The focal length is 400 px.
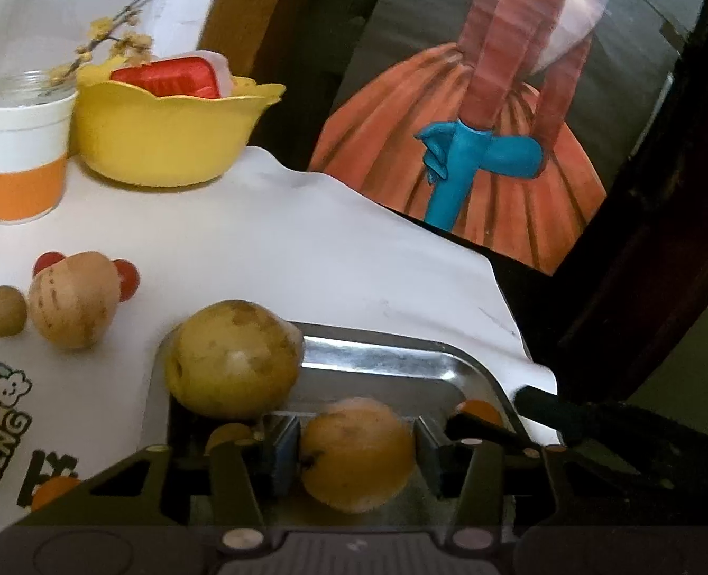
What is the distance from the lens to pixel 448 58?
588 millimetres

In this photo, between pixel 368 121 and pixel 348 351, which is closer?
pixel 348 351

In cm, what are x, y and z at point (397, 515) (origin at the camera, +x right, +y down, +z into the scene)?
(2.0, 10.2, 15.5)

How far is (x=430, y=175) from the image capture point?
713 mm

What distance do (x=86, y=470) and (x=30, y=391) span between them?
5.1cm

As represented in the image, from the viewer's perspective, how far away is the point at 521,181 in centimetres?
71.5

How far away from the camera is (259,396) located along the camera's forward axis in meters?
0.147

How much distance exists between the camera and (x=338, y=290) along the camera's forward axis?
292 mm

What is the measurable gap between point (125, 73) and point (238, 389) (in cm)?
32.5

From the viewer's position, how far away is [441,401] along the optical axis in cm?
22.6

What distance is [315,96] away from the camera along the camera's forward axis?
0.628 metres

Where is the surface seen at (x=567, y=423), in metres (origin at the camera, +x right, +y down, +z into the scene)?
(0.112, 0.069, 0.175)

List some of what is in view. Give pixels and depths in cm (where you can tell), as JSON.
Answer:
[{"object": "white cloth", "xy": [275, 249], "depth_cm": 30.6}, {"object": "small brown ball", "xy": [3, 310]}, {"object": "speckled yellow-orange fruit", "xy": [357, 461], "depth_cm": 12.1}, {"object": "striped tan fruit", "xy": [72, 307], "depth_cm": 13.9}]

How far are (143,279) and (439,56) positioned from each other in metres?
0.607

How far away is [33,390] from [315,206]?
316mm

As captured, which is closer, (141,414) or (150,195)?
(141,414)

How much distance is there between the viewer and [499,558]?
0.154ft

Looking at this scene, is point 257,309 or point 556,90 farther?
point 556,90
